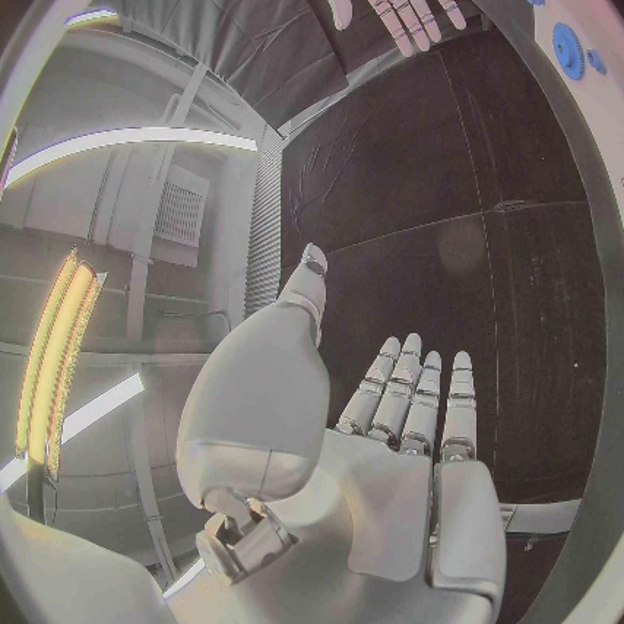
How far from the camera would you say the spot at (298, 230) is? 1.10 m
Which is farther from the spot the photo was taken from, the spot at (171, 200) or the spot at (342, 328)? the spot at (171, 200)
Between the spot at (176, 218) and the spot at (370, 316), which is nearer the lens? the spot at (370, 316)
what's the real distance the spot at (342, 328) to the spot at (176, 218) 1.91 m
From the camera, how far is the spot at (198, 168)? 1.79 m
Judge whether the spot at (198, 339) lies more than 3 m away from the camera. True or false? false
